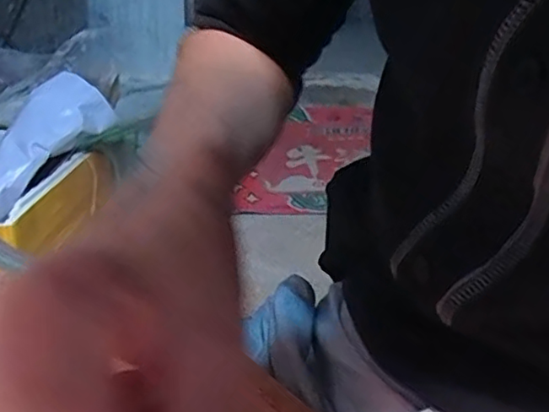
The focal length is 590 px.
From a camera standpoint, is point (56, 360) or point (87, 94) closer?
point (56, 360)

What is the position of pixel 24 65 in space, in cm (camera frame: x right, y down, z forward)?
(-69.1, -38.8, 165.6)

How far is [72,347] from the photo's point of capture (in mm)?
136

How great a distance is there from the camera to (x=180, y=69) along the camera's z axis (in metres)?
0.33

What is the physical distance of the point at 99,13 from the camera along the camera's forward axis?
8.103ft

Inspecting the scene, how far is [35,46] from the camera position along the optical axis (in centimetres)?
252.9

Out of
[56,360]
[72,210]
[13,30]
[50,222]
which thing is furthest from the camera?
[13,30]

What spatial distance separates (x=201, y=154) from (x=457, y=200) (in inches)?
4.06

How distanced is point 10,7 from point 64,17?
0.24 meters

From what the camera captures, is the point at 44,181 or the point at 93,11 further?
the point at 93,11

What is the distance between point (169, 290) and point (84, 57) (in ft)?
4.78

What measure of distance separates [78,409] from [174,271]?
45 mm

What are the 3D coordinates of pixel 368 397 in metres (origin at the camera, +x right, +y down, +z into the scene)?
(0.050, 0.102, 0.315)

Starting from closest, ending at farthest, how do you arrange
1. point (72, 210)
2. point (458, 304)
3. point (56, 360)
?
1. point (56, 360)
2. point (458, 304)
3. point (72, 210)

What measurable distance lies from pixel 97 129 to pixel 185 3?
4.342 ft

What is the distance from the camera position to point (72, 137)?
121.2cm

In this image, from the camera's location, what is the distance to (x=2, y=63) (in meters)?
1.63

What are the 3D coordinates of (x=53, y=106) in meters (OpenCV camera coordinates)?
(-0.457, -0.205, 1.241)

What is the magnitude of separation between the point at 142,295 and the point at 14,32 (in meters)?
2.61

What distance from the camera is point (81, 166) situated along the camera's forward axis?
3.977 feet

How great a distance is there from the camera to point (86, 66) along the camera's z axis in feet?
4.95

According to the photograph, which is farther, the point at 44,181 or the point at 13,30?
the point at 13,30

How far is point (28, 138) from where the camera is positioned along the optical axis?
1198 mm
